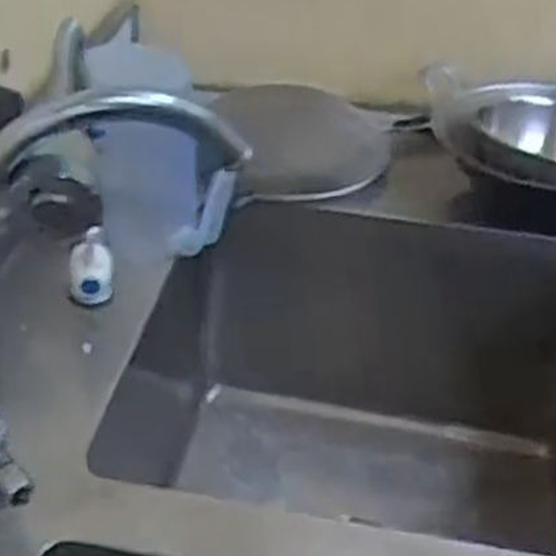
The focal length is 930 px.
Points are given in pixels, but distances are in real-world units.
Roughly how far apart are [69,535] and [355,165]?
0.673 m

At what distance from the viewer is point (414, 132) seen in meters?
1.187

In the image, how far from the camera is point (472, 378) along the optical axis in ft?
3.774

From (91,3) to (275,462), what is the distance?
57.3cm

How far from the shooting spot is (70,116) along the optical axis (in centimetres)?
47.3

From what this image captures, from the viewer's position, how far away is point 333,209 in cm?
104.7

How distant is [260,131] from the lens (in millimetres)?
1111

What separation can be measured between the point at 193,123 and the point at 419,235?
0.599 m

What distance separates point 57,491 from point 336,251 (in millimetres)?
526

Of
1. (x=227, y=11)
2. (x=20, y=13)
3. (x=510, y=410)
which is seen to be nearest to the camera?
(x=20, y=13)

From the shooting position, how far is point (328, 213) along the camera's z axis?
3.421 feet

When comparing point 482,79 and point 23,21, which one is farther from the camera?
point 482,79

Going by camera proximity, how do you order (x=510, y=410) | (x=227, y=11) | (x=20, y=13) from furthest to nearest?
(x=510, y=410) → (x=227, y=11) → (x=20, y=13)

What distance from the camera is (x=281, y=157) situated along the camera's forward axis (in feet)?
3.755

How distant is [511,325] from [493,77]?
0.302 metres

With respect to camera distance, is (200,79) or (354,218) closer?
(354,218)

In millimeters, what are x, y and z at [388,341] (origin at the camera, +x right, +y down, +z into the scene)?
(136, 78, 1150)

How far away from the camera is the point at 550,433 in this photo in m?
1.157

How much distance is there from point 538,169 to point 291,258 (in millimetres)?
288

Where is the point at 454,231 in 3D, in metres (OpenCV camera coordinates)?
(0.195, -0.051, 1.047)

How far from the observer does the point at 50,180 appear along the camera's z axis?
18.90 inches

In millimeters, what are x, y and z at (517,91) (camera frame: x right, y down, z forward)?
(282, -219, 1129)

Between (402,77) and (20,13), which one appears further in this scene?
(402,77)
